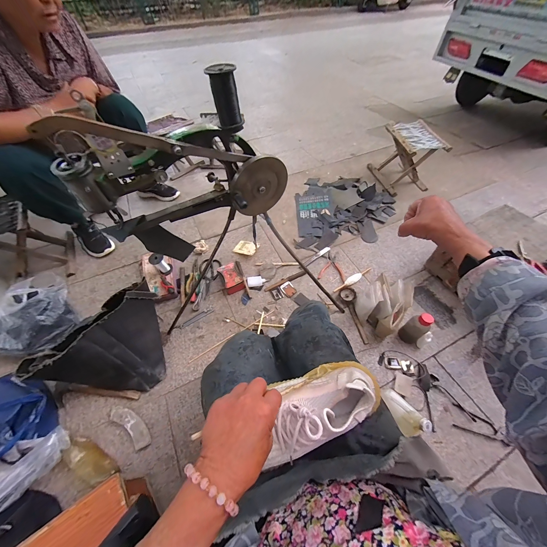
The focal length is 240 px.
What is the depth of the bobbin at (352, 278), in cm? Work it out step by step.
Edges: (332, 291), (371, 269)
Physical span ≈ 19.3 cm
Apparent span = √((371 − 332)² + (291 − 269)²) = 45 px
Depth = focal length × physical span ÷ apparent span = 240 × 19.3 ÷ 45 = 102.9 cm
